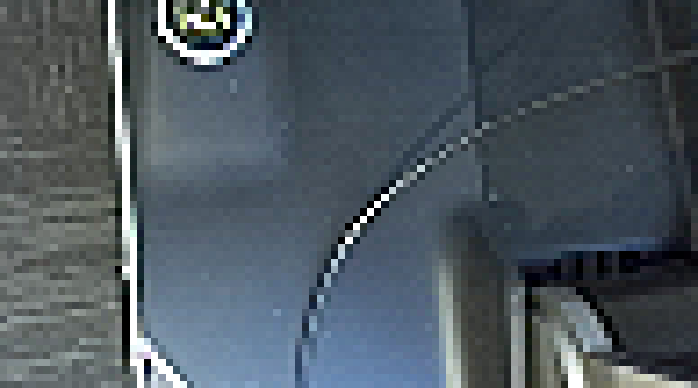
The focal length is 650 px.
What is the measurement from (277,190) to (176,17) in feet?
0.38

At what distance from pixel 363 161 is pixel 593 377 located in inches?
7.54

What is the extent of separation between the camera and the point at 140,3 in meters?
0.40

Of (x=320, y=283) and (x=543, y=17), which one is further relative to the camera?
(x=543, y=17)

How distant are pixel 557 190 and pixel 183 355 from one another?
28.5cm

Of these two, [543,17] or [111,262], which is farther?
[111,262]

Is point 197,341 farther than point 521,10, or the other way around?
point 521,10

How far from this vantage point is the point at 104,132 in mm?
655

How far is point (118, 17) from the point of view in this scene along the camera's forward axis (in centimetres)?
40.1

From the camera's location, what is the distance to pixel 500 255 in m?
0.40

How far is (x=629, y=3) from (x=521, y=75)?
12.3cm

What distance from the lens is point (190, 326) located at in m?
0.39

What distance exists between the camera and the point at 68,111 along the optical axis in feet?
2.13

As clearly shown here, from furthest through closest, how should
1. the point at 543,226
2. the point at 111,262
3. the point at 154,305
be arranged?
the point at 111,262
the point at 543,226
the point at 154,305

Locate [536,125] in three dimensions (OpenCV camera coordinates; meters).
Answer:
(0.141, -0.051, 0.481)

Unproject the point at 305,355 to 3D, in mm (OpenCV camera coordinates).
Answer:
(-26, 101, 398)

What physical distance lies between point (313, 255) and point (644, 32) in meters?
0.33

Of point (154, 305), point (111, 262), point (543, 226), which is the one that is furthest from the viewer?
point (111, 262)

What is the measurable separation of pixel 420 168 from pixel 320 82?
0.278ft

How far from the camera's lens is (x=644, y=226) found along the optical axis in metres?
0.48

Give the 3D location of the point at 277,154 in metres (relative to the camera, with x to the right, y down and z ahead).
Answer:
(-0.044, -0.024, 0.409)

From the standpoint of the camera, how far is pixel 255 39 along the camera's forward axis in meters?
0.41

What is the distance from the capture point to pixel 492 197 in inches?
18.06
